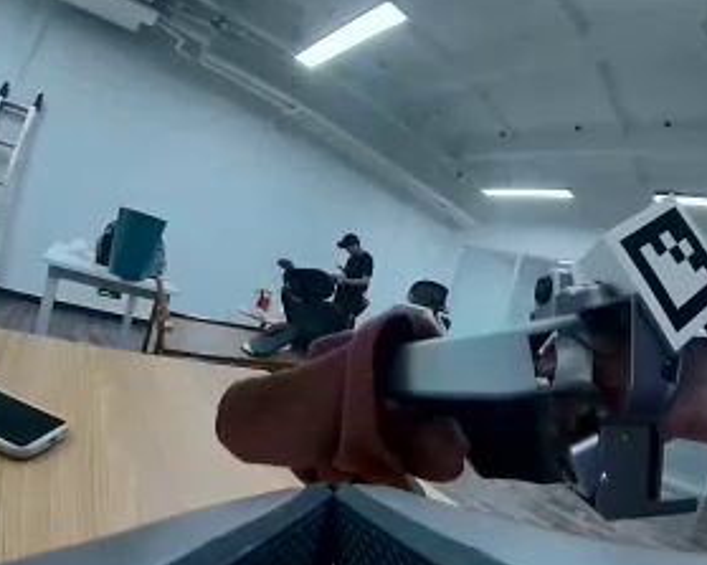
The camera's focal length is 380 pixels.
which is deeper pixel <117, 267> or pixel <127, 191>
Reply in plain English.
Comparing pixel <117, 267> with pixel <127, 191>, the object at greater depth is pixel <127, 191>.

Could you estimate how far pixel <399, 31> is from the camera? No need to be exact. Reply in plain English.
The distance between the lens and pixel <399, 31> is 3.4 meters.

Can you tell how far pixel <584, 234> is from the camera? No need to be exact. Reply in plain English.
Pixel <584, 234> is at a depth of 4.9 meters.

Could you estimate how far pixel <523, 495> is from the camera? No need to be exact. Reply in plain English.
Pixel <523, 495> lies at roughly 2.3 meters from the camera.

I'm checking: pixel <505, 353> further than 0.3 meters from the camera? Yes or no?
No.

